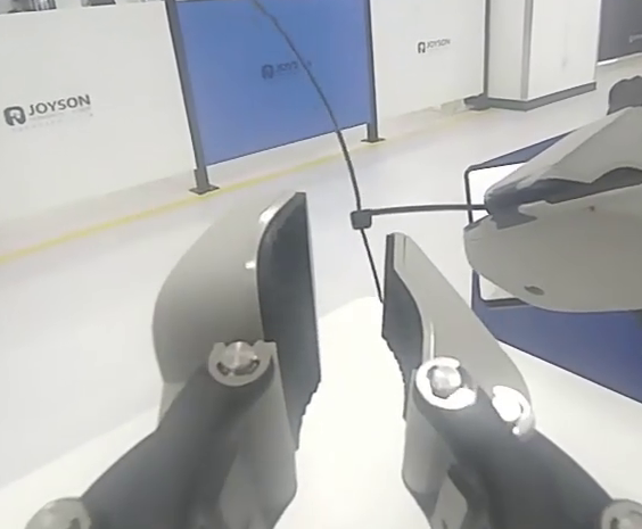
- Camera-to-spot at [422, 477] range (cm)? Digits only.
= 9
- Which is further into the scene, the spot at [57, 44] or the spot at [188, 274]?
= spot at [57, 44]
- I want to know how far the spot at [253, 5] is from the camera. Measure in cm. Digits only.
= 317
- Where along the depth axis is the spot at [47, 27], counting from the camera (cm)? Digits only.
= 260
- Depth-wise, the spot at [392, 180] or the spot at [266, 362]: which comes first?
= spot at [266, 362]
